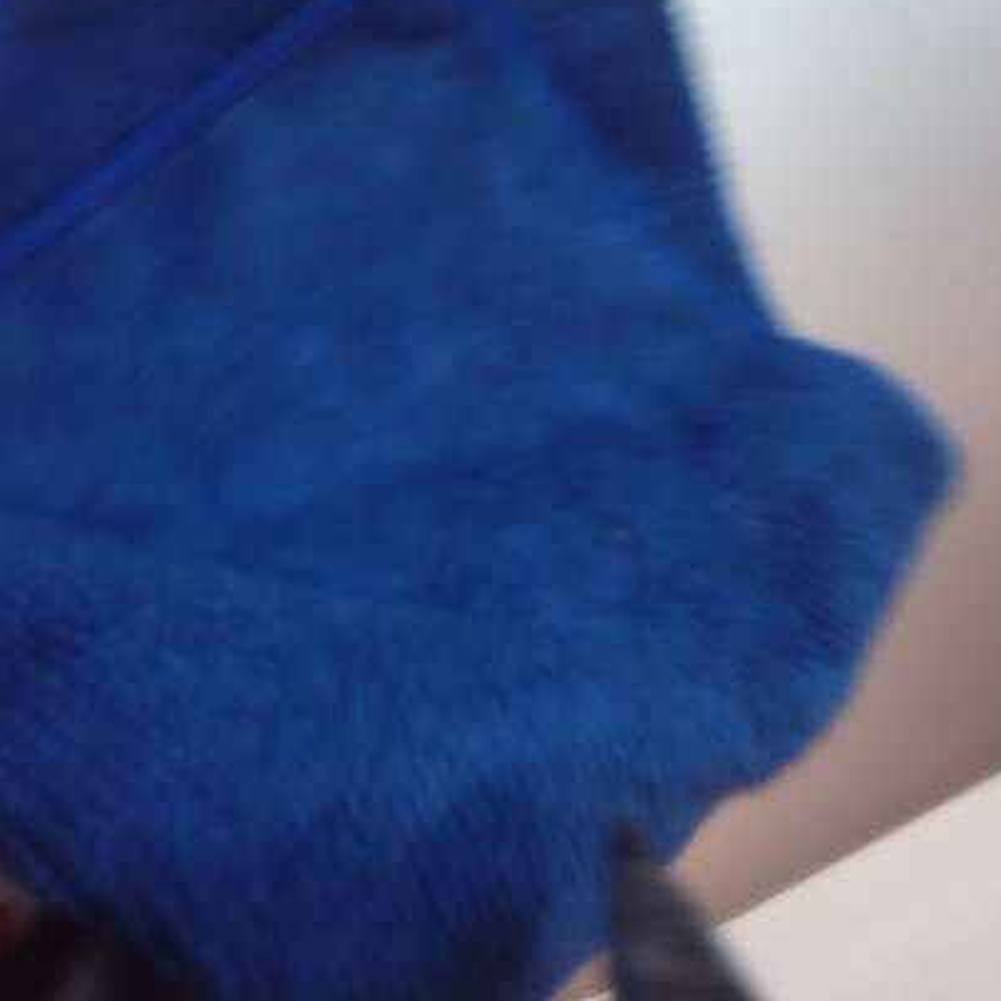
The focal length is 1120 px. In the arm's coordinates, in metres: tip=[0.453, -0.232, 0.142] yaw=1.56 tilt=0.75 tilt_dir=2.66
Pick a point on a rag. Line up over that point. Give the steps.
Rag: at (301, 455)
Where the gripper would land: (267, 771)
Offset right in the image ≈ 0.007 m
Offset up in the image ≈ 0.040 m
Image right, in the arm's axes = (cos(yaw), sin(yaw)) = (cos(1.56), sin(1.56)) = (0.011, 1.000)
Image up, in the arm's axes = (-sin(yaw), cos(yaw)) = (-1.000, 0.011)
Move = offset right × image right + offset up × image up = 0.007 × (0.011, 1.000) + 0.040 × (-1.000, 0.011) = (-0.040, 0.007) m
Target = tip + move = (0.453, -0.232) + (-0.040, 0.007) = (0.413, -0.225) m
Distance to move = √((-0.040)² + 0.007²) = 0.041 m
Lined up to begin with (within 0.02 m)? 0.041 ≥ 0.02, so no
